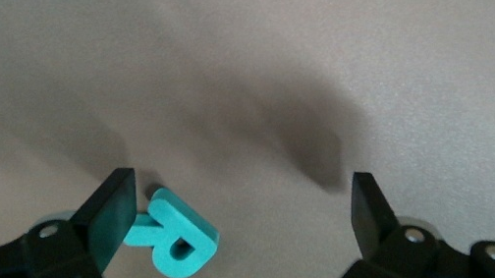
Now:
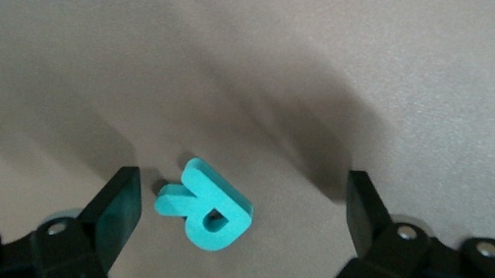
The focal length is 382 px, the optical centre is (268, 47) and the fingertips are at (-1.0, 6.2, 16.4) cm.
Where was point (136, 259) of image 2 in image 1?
out of view
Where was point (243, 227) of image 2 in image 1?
[208, 254]
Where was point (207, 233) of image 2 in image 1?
[174, 261]
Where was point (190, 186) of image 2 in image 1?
[156, 216]
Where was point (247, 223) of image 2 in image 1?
[213, 250]
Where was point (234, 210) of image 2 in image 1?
[200, 238]
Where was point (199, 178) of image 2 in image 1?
[166, 208]
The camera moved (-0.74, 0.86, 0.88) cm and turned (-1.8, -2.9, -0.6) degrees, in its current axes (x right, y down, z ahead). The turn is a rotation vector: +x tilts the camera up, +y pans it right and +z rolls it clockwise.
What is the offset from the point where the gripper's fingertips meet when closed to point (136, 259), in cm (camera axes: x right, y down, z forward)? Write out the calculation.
Match in image 1: out of view, so can't triangulate
Estimated depth ≈ 16.2 cm
Right of the camera = (x - centre x) × depth / focal length = (136 - 268) × 16.2 / 382 = -5.6 cm
Down from the camera = (y - centre y) × depth / focal length = (259 - 47) × 16.2 / 382 = 9.0 cm
Offset = (right, down, depth) - fingertips = (-5.6, 9.0, 16.2) - (-1.0, 6.2, 16.4) = (-4.6, 2.8, -0.2) cm
Would closing now pinch that exact spot? no
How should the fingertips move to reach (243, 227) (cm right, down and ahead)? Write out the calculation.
Match in image 1: (208, 254)
Lens distortion: small
Corrected for the turn = (208, 254) rotated by (1.8, 2.9, 0.6) degrees = (226, 237)
Disparity in x = 226 - 243 = -17 px
Pixels from centre = 226 - 268 = -42 px
Depth = (focal length × move right - pixels from centre × move ahead) / disparity = (382 × (-0.74) - (-42) × 0.88) / (-17) = (-282.68 - (-36.96)) / (-17) = -245.72 / (-17) = 14.5 cm
Right of the camera = (x - centre x) × depth / focal length = (243 - 268) × 14.5 / 382 = -0.9 cm
Down from the camera = (y - centre y) × depth / focal length = (227 - 47) × 14.5 / 382 = 6.8 cm
Offset = (right, down, depth) - fingertips = (-0.9, 6.8, 14.5) - (-1.0, 6.2, 16.4) = (0.1, 0.6, -1.9) cm
Would closing now pinch that exact spot? yes
